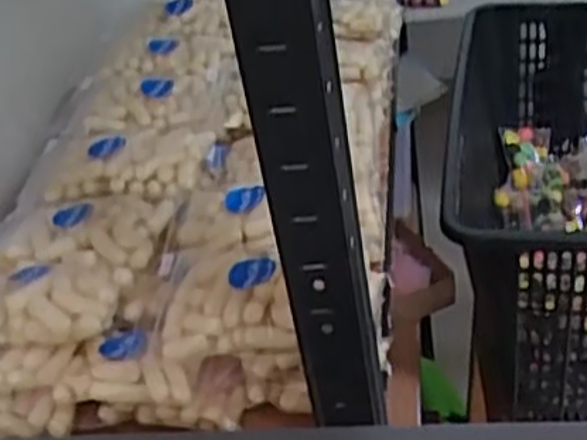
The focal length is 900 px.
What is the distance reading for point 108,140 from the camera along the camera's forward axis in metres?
0.73

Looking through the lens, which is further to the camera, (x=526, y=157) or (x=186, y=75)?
(x=526, y=157)

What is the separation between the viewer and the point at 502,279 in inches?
38.95

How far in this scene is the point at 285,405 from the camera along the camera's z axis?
0.56 m

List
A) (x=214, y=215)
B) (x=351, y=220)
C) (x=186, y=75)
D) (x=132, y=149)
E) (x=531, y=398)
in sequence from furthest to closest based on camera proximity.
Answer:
(x=531, y=398) → (x=186, y=75) → (x=132, y=149) → (x=214, y=215) → (x=351, y=220)

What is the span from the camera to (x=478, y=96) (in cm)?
126.5

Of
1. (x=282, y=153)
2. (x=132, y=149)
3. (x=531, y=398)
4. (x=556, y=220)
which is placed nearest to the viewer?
(x=282, y=153)

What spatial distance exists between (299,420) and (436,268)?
0.70 m

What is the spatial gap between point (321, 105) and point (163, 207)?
0.27 meters

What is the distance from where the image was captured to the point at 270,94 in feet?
1.35

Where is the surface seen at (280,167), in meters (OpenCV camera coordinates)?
(-0.006, -0.024, 0.431)

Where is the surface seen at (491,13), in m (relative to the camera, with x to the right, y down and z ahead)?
(0.287, -0.299, 1.298)

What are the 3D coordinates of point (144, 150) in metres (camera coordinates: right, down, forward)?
(-0.111, -0.052, 0.709)

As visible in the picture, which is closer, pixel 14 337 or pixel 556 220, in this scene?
pixel 14 337

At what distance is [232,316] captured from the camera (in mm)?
535

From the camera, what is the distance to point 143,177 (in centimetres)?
69.7

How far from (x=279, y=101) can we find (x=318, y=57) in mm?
27

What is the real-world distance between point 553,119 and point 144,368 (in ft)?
3.03

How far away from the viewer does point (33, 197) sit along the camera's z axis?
2.362 feet

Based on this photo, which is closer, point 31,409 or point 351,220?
point 351,220

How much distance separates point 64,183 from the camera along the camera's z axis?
2.336 ft

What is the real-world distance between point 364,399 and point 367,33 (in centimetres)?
47.5

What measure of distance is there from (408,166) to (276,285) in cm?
91.7
